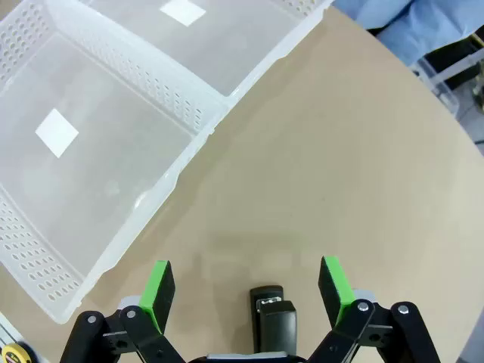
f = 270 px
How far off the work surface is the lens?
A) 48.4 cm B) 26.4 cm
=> B)
